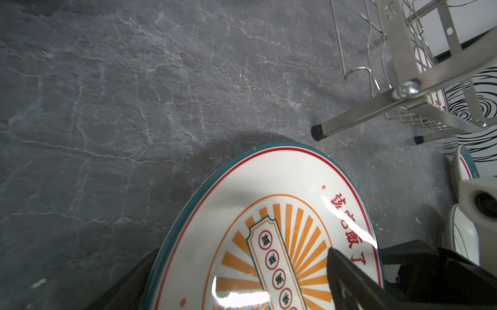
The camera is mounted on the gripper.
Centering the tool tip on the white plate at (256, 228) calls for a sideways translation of 0.8 cm to the right.
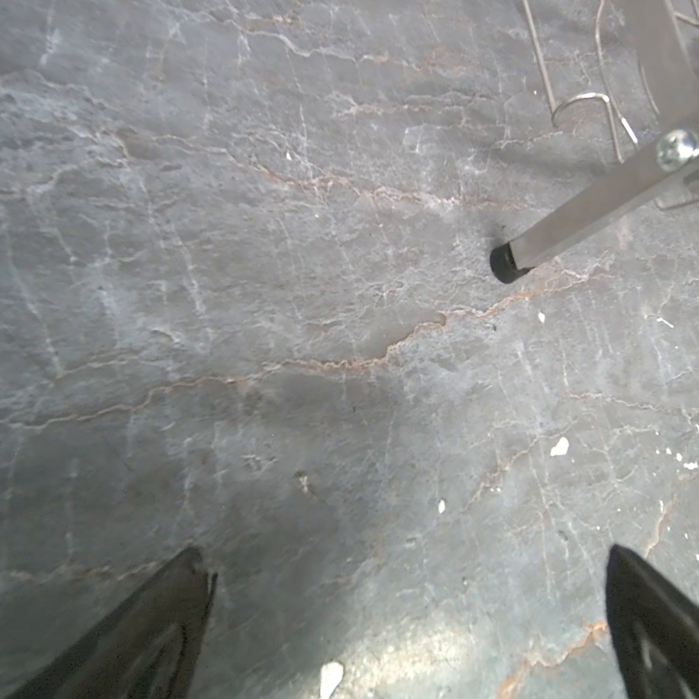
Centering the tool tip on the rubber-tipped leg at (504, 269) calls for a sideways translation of 4.4 cm to the right.
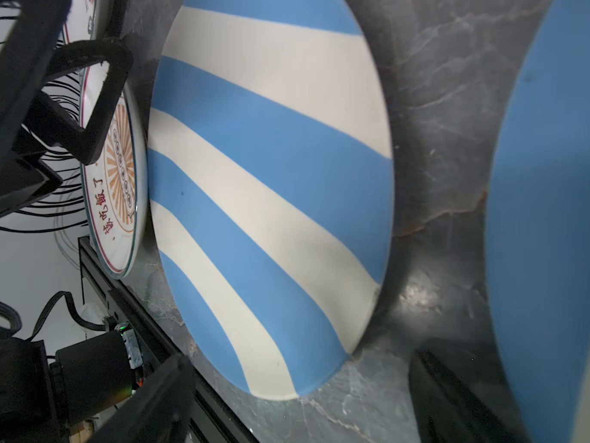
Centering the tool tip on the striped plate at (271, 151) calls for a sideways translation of 1.2 cm to the left.
